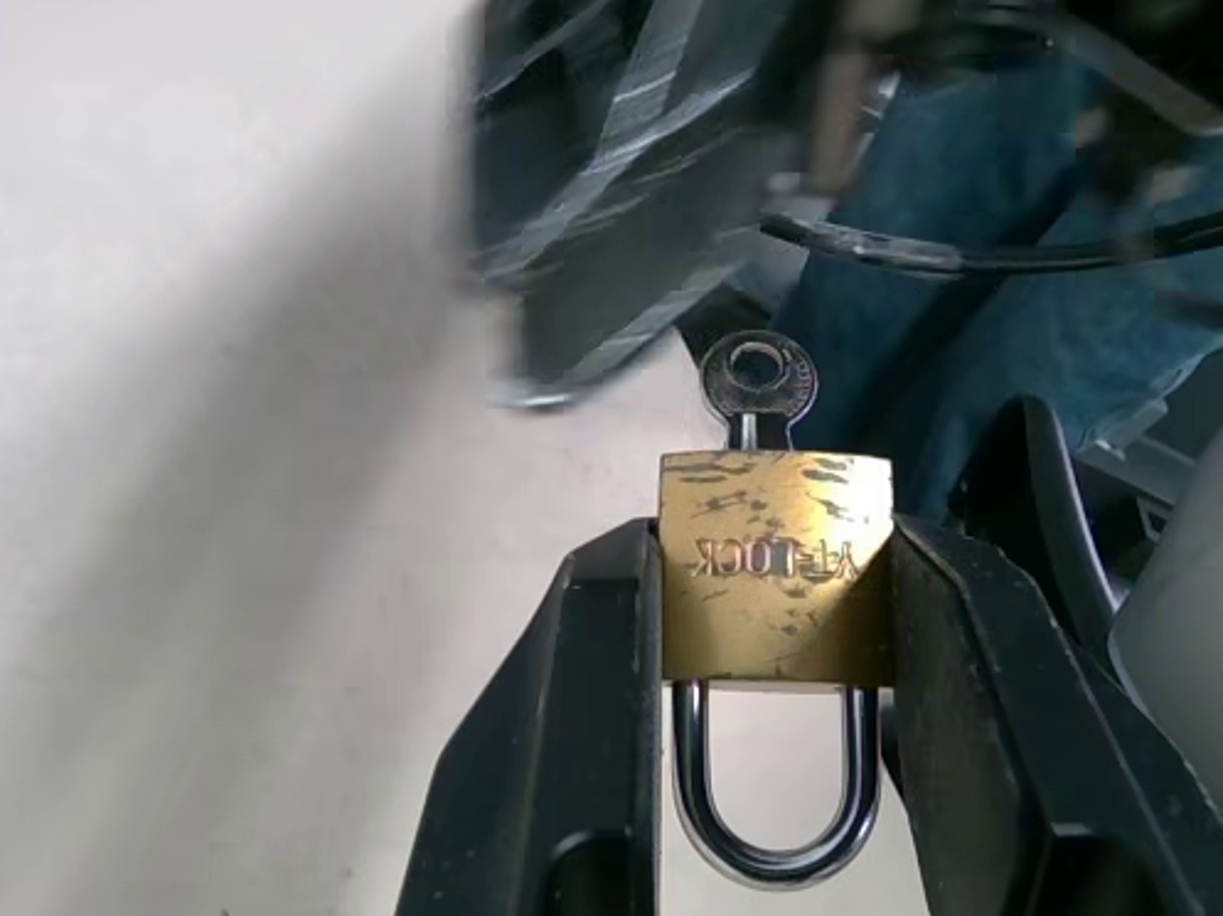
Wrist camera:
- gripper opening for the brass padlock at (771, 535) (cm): 2
